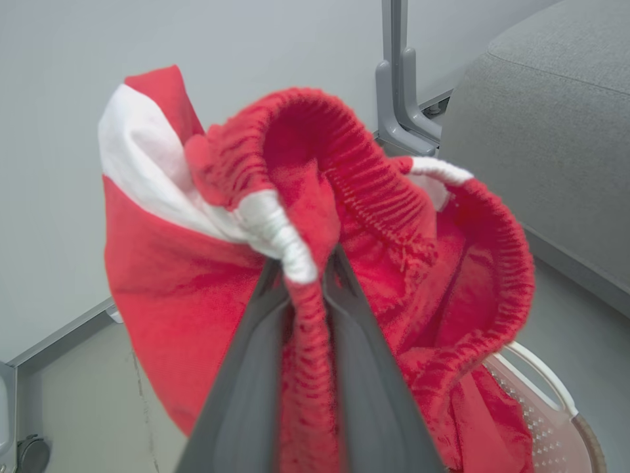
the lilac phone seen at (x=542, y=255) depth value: not in view
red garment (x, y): (x=356, y=217)
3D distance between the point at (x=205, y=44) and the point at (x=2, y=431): 701 millimeters
